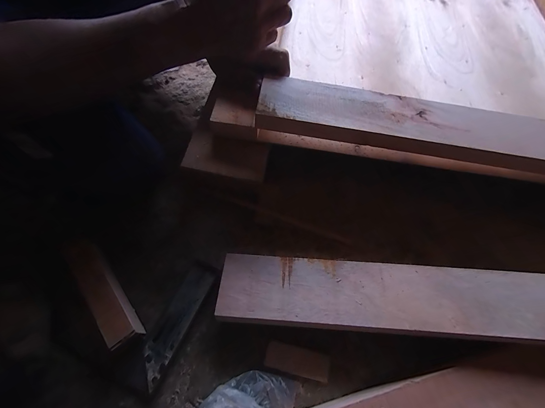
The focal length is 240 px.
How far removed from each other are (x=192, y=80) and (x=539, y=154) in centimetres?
60.7

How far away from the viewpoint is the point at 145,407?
27.5 cm

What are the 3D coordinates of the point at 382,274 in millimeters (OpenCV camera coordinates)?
(141, 91, 312)

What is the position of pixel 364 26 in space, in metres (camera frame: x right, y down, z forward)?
(0.195, -0.377, 0.516)

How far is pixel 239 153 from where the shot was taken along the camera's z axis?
356 millimetres

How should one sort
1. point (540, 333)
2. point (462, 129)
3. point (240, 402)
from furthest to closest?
point (462, 129), point (540, 333), point (240, 402)

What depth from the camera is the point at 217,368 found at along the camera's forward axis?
0.295 meters

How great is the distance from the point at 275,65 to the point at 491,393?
1.573 ft

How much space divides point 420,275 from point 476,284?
2.63 inches

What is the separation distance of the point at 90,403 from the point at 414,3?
0.926 m

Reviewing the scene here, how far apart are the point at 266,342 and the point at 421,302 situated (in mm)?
196

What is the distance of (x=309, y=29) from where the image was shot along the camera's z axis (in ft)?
1.658

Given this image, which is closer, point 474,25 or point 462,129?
point 462,129

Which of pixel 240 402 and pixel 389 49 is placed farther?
pixel 389 49

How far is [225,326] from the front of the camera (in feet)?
1.050

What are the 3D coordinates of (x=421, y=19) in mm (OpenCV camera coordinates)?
(336, -416, 545)

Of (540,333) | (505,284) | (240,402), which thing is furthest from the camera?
(505,284)

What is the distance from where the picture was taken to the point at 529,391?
0.270 meters

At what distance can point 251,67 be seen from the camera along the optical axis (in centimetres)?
35.2

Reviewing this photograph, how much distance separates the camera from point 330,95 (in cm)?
34.5

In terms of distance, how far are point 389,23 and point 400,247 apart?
19.37 inches

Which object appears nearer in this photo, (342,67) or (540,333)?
(540,333)

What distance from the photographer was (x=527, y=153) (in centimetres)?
32.5
